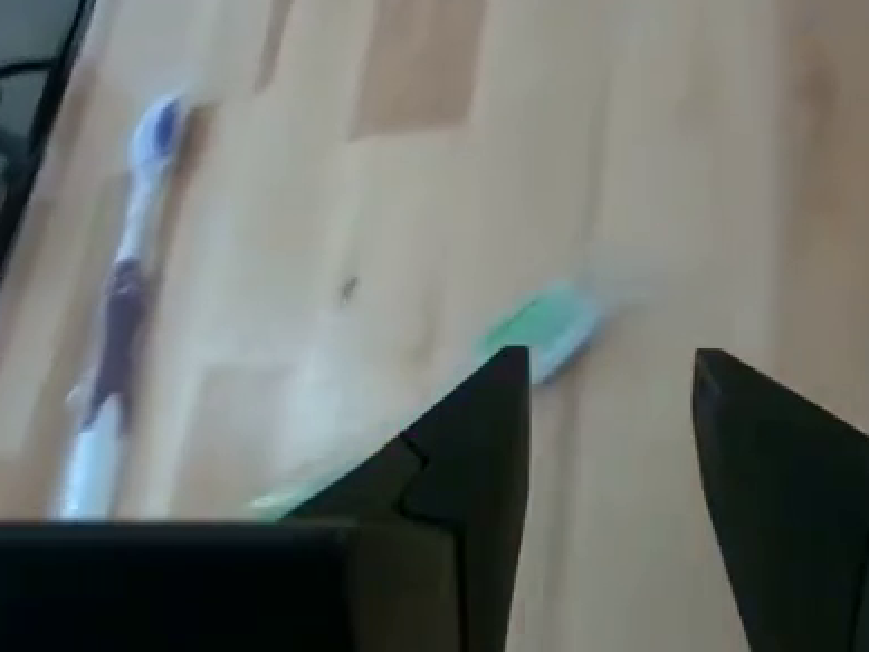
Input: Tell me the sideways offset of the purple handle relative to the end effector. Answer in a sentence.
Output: The arm's lateral step to align the jaws with the purple handle is 0.155 meters left.
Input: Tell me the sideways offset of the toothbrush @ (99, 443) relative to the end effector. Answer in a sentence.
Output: The arm's lateral step to align the jaws with the toothbrush @ (99, 443) is 0.153 meters left.
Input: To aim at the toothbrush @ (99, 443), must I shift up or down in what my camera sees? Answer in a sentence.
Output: To point right at the toothbrush @ (99, 443), the image-frame shift for the gripper is down.
